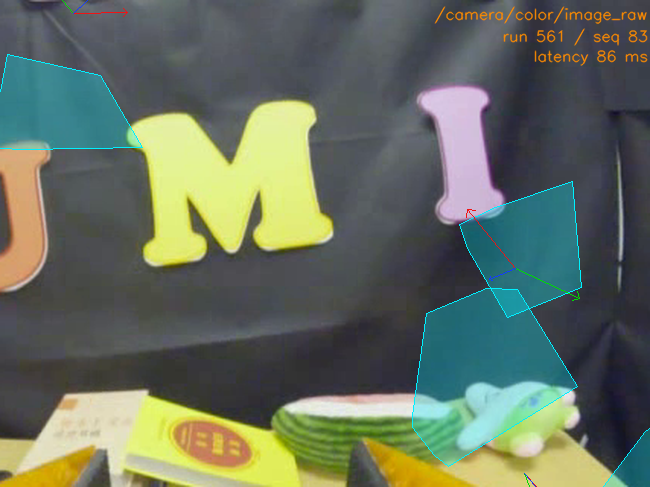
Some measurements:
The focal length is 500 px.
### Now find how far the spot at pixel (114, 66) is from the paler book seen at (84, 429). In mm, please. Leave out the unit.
767

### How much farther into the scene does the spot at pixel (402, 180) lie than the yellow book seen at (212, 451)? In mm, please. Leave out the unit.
319

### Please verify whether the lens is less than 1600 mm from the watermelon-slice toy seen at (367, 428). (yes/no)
Yes.

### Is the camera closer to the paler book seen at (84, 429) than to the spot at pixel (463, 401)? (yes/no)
Yes.

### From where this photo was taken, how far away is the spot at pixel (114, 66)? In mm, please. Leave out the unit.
848

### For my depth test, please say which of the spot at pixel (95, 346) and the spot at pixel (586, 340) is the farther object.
spot at pixel (586, 340)

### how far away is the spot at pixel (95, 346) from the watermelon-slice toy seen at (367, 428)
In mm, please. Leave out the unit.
556

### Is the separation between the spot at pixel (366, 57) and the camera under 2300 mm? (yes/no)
Yes.

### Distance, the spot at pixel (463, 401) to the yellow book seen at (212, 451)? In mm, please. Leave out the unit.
561

